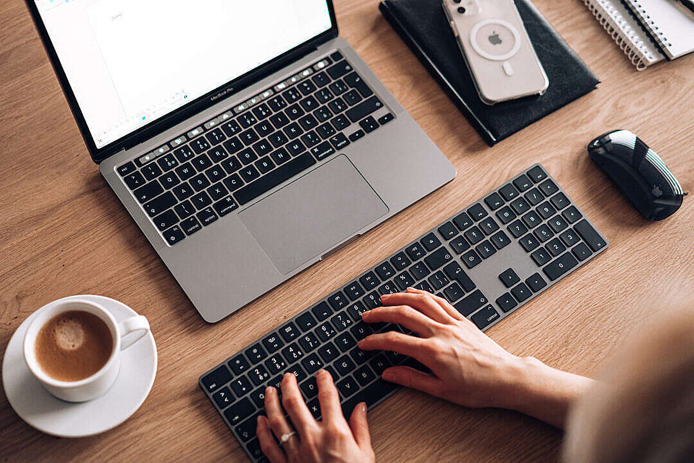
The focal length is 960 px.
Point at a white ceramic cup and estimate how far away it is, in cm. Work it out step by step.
Position in the image: (105, 372)
Opposite edges: (32, 372), (147, 321)
Span in the image = sqrt((147 - 32)^2 + (372 - 321)^2) = 126 px
Physical span: about 11.2 cm
Depth = focal length * physical span / span in the image = 960 * 11.2 / 126 = 85.3 cm
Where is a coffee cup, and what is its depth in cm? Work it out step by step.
Position in the image: (81, 342)
Opposite edges: (26, 363), (148, 324)
Span in the image = sqrt((148 - 26)^2 + (363 - 324)^2) = 128 px
Physical span: about 11.5 cm
Depth = focal length * physical span / span in the image = 960 * 11.5 / 128 = 86.2 cm
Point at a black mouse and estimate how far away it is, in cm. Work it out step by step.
Position in the image: (638, 173)
Opposite edges: (600, 136), (675, 211)
Span in the image = sqrt((675 - 600)^2 + (211 - 136)^2) = 106 px
Physical span: about 11.2 cm
Depth = focal length * physical span / span in the image = 960 * 11.2 / 106 = 101.4 cm
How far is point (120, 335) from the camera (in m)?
0.87
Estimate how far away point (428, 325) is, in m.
0.93
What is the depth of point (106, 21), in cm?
90.1
